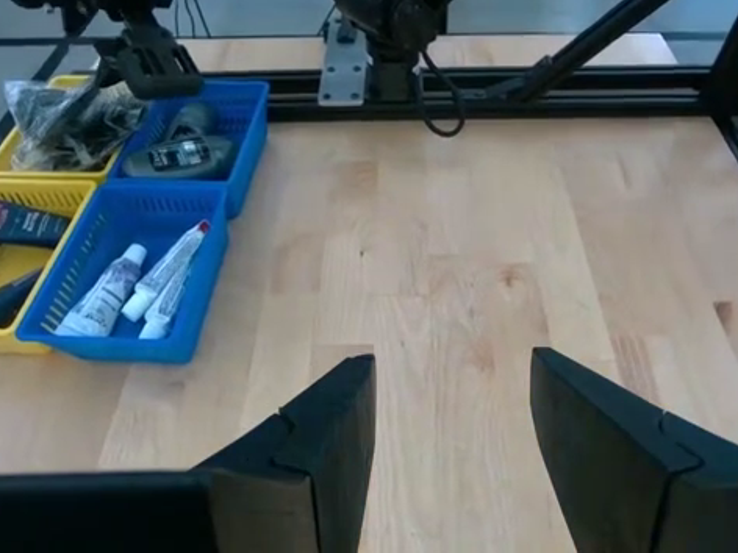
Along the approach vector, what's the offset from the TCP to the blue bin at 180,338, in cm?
22.3cm
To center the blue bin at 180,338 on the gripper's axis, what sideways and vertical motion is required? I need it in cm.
16.8cm left, then 10.7cm down
